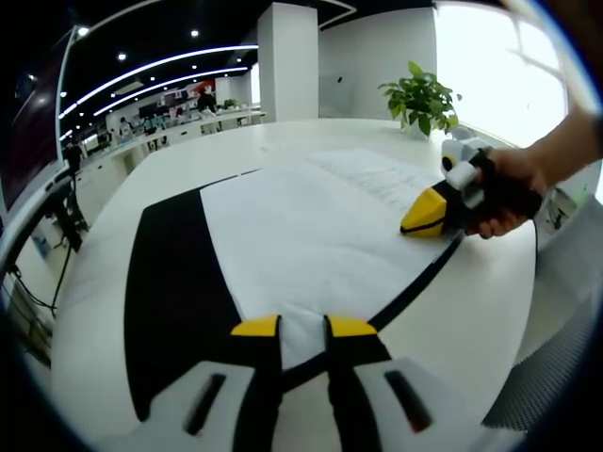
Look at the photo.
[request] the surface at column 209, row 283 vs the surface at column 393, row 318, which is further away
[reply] The surface at column 209, row 283
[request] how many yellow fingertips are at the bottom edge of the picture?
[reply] there are two at the bottom edge.
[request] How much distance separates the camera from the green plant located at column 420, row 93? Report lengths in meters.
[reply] 0.61 m
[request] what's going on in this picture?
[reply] a hand holds a black and yellow gripper tool over white cloth or paper on a big white table in an office, with a leafy plant near the window.
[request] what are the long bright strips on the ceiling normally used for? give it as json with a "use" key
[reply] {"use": "lighting up the room"}
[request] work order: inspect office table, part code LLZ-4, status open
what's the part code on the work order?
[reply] LLZ-4
